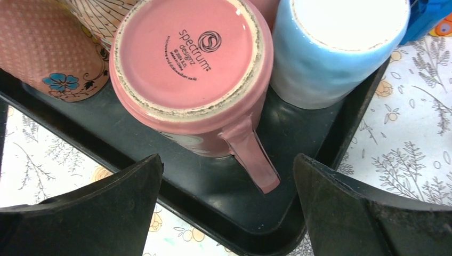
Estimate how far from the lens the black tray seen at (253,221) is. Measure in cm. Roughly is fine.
20
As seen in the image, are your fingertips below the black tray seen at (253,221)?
no
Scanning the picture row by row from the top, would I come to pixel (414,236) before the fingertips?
no
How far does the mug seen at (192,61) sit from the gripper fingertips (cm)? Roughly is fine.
7
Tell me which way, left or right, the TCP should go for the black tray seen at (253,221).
right
